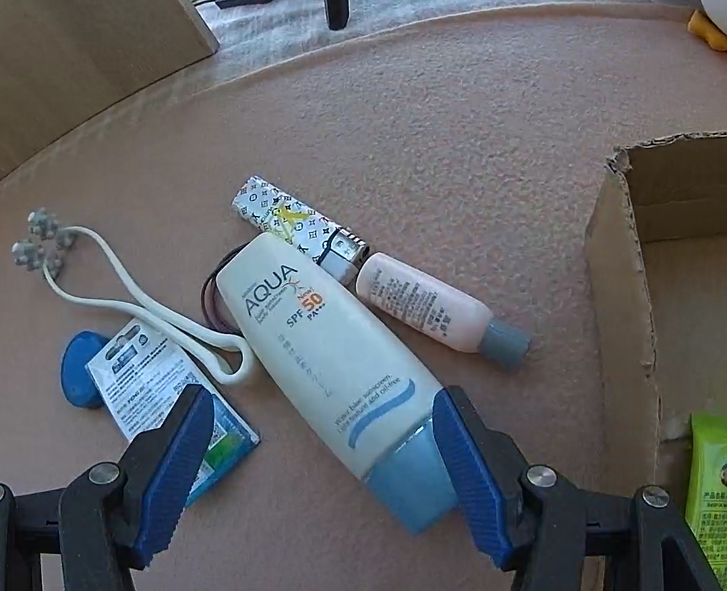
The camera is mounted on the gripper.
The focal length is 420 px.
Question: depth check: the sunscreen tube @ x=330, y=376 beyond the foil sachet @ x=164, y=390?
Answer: No.

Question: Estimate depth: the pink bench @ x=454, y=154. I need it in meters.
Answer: Its depth is about 0.190 meters.

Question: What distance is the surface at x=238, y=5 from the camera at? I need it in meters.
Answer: Close to 0.303 meters.

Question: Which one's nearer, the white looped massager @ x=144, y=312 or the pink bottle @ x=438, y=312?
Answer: That's the pink bottle.

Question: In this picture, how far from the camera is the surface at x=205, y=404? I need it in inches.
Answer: Roughly 4.2 inches.

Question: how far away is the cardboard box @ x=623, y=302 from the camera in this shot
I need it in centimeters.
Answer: Roughly 10.5 centimeters from the viewpoint.

